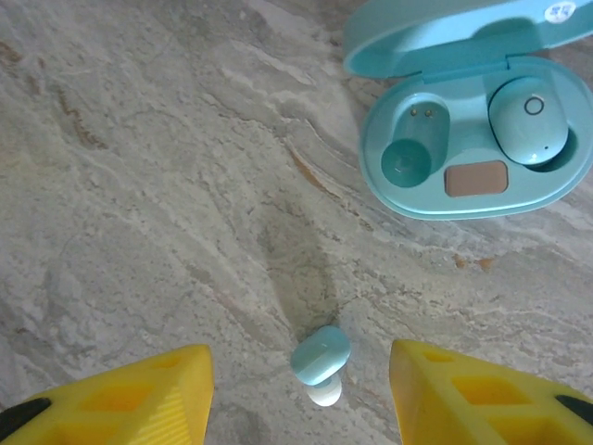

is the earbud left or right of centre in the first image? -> right
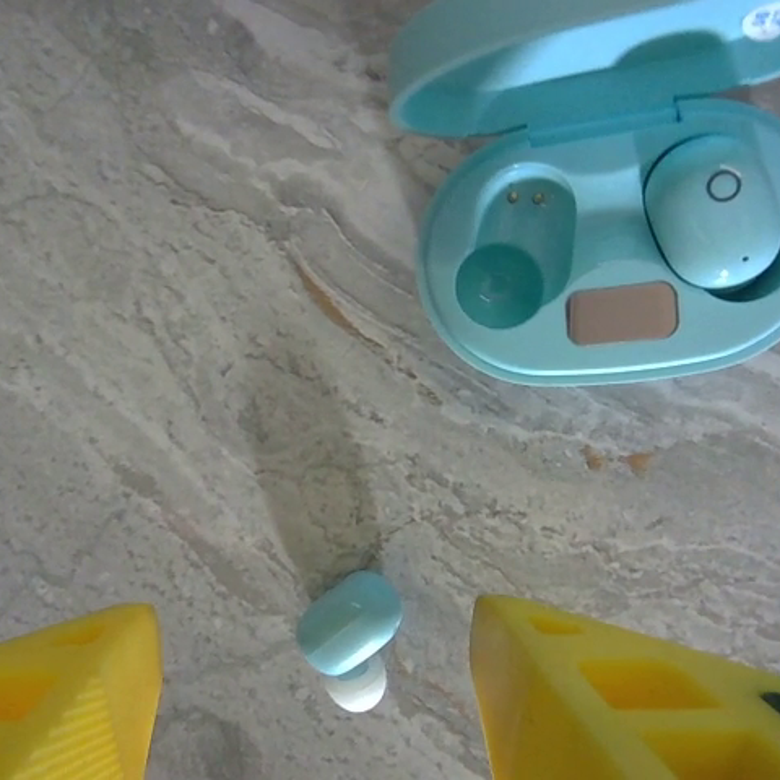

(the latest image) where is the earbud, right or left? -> right
